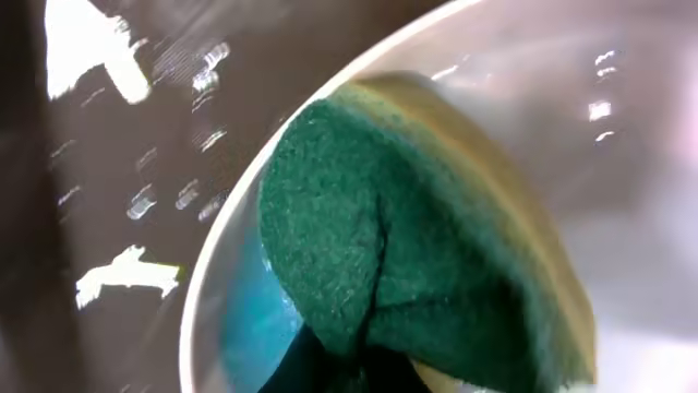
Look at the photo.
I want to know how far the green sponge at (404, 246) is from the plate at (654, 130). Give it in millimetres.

Straight line: 76 mm.

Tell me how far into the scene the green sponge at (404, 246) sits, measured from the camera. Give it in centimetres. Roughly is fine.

Estimated at 8 cm.

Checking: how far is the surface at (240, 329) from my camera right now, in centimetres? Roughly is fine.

Roughly 10 cm from the viewpoint.

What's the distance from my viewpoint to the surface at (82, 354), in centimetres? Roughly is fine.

That's 11 cm.

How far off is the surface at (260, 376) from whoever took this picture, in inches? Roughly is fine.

Depth: 4 in.

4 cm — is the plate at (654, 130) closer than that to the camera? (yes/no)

No.

